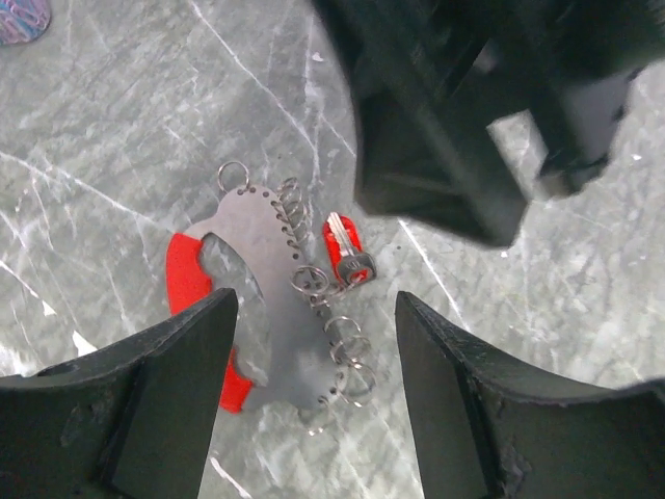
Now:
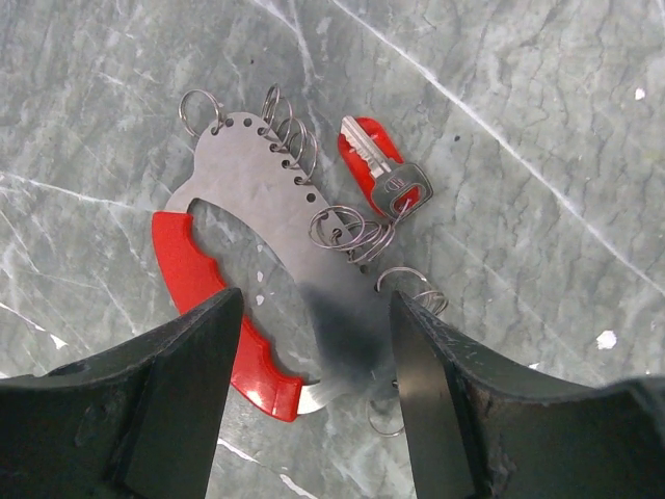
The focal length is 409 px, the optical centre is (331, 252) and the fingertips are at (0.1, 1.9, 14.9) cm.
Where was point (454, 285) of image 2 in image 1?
[375, 340]
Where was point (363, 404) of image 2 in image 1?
[291, 411]
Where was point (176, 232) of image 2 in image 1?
[187, 251]
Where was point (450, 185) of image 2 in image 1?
[388, 275]
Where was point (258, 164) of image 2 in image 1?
[264, 223]
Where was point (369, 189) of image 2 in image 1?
[336, 262]
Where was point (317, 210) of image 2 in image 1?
[297, 266]
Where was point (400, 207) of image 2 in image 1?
[353, 280]
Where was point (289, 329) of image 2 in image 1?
[252, 343]
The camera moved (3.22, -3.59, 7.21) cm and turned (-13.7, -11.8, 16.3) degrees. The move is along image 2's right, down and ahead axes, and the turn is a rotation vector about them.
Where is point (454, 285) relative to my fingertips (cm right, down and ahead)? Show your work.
Match in image 1: (375, 340)
Lens distortion: small
Without the rotation = (375, 340) rotated by (13.7, 11.8, -16.3) degrees = (471, 215)
Shift in y = 215 - 285 = -70 px
Pixels from centre = 215 - 252 = -37 px
Depth = (focal length × move down - pixels from centre × move ahead) / shift = (409 × (-3.59) - (-37) × 7.21) / (-70) = (-1468.31 - (-266.77)) / (-70) = -1201.54 / (-70) = 17.2 cm
Right of the camera = (x - centre x) × depth / focal length = (454 - 331) × 17.2 / 409 = 5.2 cm
Down from the camera = (y - centre y) × depth / focal length = (285 - 252) × 17.2 / 409 = 1.4 cm
From the fingertips = (right, down, depth) - fingertips = (5.2, 1.4, 17.2) - (0.1, 1.9, 14.9) = (5.1, -0.5, 2.3) cm
Between the fingers? no
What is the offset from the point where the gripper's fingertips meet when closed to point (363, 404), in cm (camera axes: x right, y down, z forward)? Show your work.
Match in image 1: (291, 411)
Lens distortion: small
Without the rotation = (291, 411) rotated by (13.7, 11.8, -16.3) degrees = (405, 301)
Shift in y = 301 - 404 = -103 px
Pixels from centre = 301 - 252 = 49 px
Depth = (focal length × move down - pixels from centre × move ahead) / shift = (409 × (-3.59) - 49 × 7.21) / (-103) = (-1468.31 - 353.29) / (-103) = -1821.6 / (-103) = 17.7 cm
Right of the camera = (x - centre x) × depth / focal length = (363 - 331) × 17.7 / 409 = 1.4 cm
Down from the camera = (y - centre y) × depth / focal length = (404 - 252) × 17.7 / 409 = 6.6 cm
From the fingertips = (right, down, depth) - fingertips = (1.4, 6.6, 17.7) - (0.1, 1.9, 14.9) = (1.3, 4.7, 2.8) cm
Between the fingers? no
